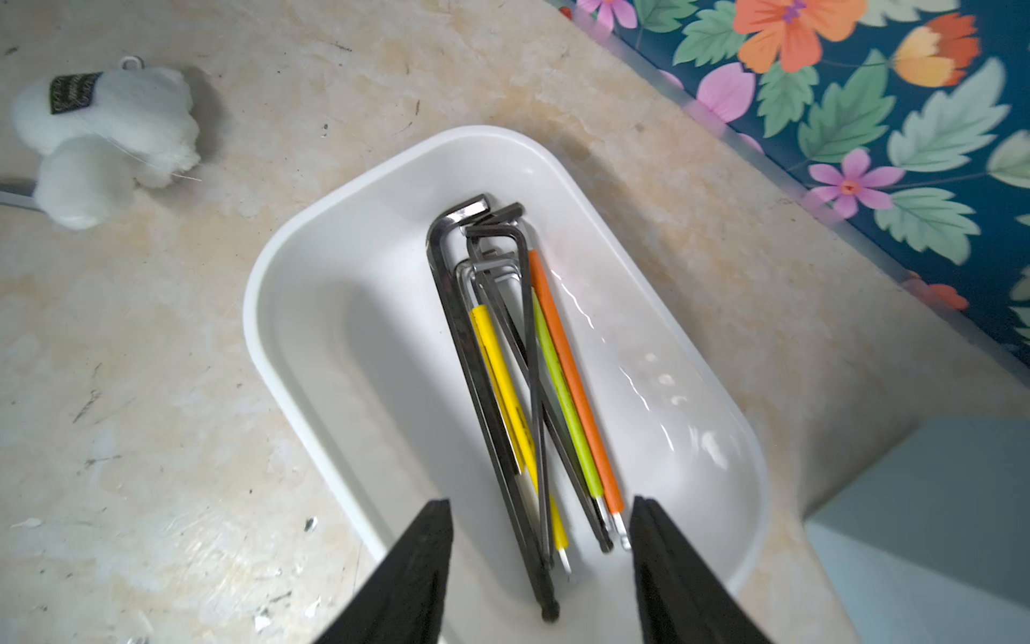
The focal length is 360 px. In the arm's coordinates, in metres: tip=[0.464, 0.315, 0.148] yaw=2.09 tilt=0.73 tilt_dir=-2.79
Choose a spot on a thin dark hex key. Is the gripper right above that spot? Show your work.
Thin dark hex key: at (466, 213)
Spot straight below the gripper: (494, 463)
Error right in the image ~ -0.024 m
Error up in the image ~ 0.140 m
Image right, in the arm's axes = (cos(yaw), sin(yaw)) = (cos(2.09), sin(2.09)) = (-0.496, 0.868)
Image up, in the arm's axes = (-sin(yaw), cos(yaw)) = (-0.868, -0.496)
Move = error right * image right + error up * image up = -0.024 * (-0.496, 0.868) + 0.140 * (-0.868, -0.496) = (-0.110, -0.090) m
New position = tip + move = (0.464, 0.315) + (-0.110, -0.090) = (0.354, 0.225) m
Distance to move = sqrt((-0.110)**2 + (-0.090)**2) = 0.142 m
Lined up (within 0.02 m)? 0.142 >= 0.02, so no
